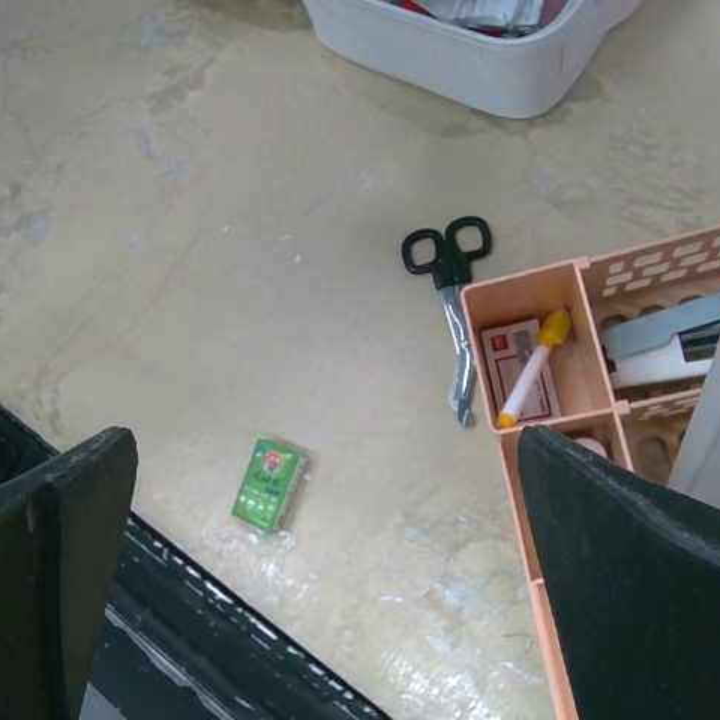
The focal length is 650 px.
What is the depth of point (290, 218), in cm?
51.2
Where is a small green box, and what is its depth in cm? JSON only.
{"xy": [275, 473], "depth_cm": 45.0}
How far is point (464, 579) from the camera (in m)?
0.416
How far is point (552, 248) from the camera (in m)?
0.443
